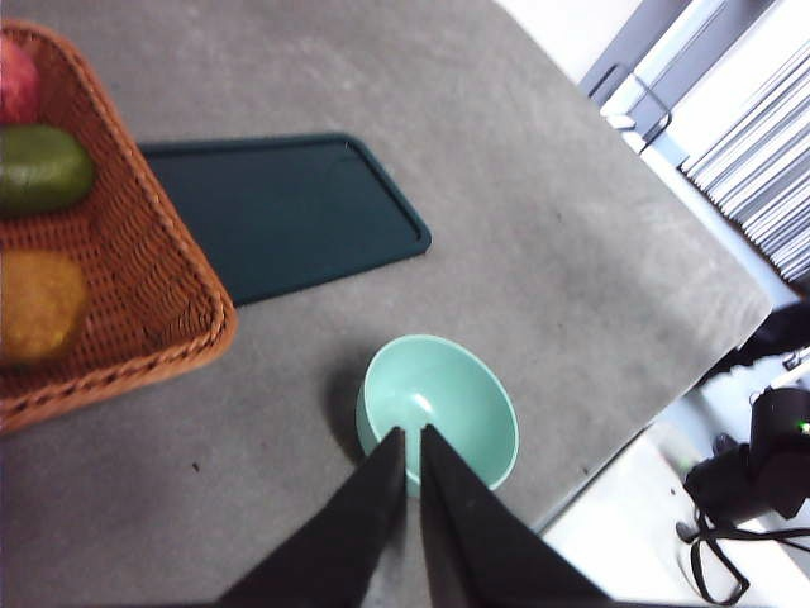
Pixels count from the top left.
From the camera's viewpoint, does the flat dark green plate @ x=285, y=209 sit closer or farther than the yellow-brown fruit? farther
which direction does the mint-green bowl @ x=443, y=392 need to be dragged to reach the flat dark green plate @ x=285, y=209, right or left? left
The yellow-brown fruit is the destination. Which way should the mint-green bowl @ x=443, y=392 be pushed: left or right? left
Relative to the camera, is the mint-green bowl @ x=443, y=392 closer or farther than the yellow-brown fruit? farther
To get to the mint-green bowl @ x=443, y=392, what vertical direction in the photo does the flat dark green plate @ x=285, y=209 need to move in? down
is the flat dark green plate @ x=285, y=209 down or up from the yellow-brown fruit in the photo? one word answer up
